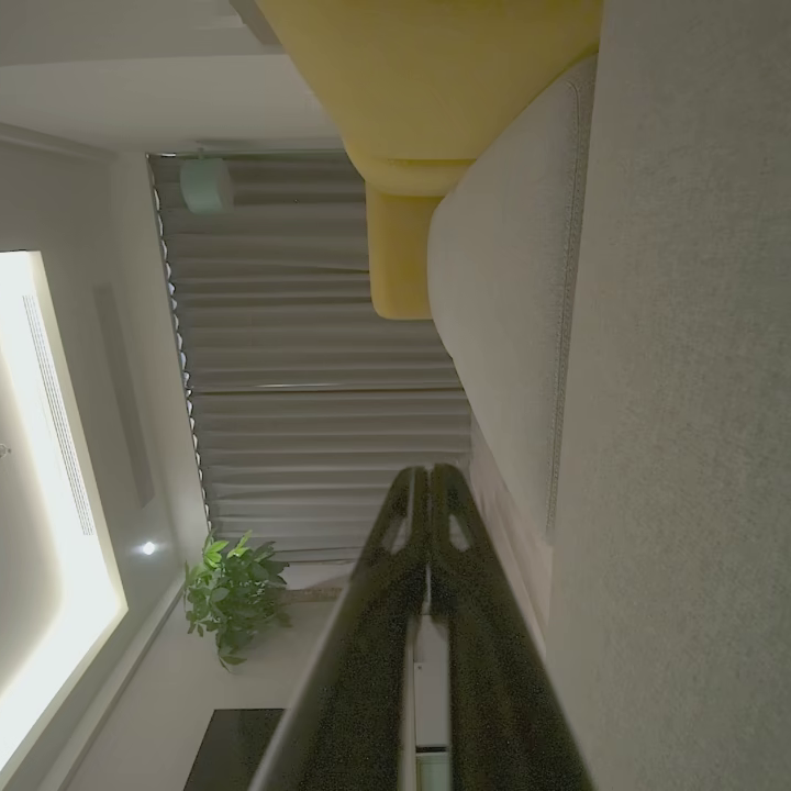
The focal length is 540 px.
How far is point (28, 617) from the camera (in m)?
2.798
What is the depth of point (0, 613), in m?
2.601
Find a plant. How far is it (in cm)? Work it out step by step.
Position in the image: (234, 583)
Edge pixels: (234, 547), (239, 663)
Span in pixels = sqrt((239 - 234)^2 + (663 - 547)^2) = 116 px
Actual span: about 73.9 cm
Distance = focal length * actual span / span in pixels = 540 * 73.9 / 116 = 344.0 cm
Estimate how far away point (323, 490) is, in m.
4.187
